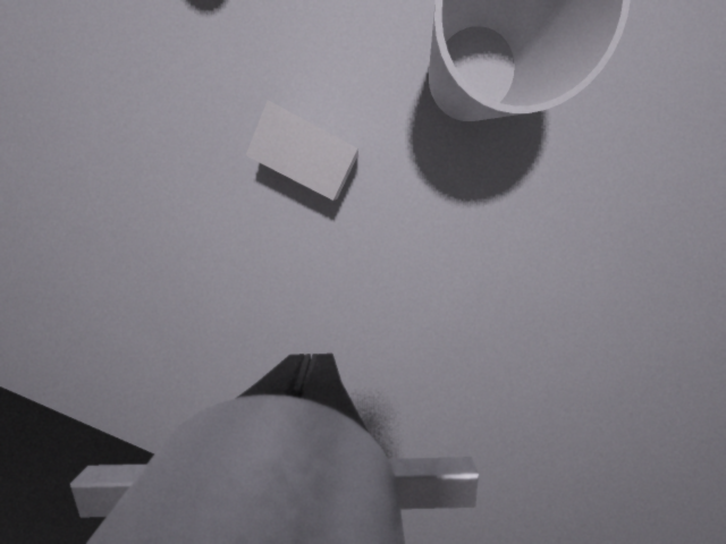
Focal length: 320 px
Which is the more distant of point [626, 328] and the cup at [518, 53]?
point [626, 328]
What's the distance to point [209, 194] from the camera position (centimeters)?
22.8
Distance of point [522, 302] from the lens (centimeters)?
24.5
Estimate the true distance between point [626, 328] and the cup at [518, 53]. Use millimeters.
216
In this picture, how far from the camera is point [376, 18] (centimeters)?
20.1
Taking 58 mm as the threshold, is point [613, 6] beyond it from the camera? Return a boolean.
True
